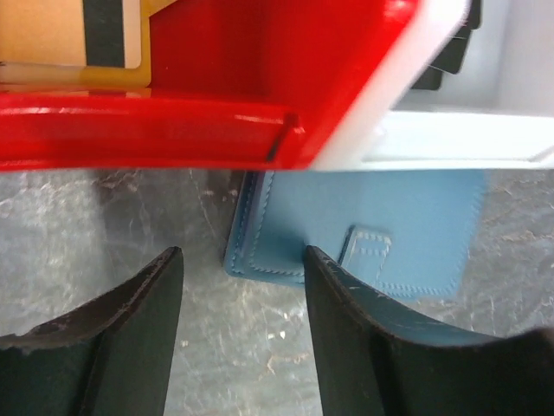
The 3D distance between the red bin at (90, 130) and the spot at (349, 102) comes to three inches.
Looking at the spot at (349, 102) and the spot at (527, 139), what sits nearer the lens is the spot at (349, 102).
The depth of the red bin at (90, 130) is four inches.
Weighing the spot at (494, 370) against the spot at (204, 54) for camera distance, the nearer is the spot at (494, 370).
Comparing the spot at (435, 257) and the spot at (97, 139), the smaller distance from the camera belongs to the spot at (97, 139).
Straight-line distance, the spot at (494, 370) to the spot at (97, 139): four inches.
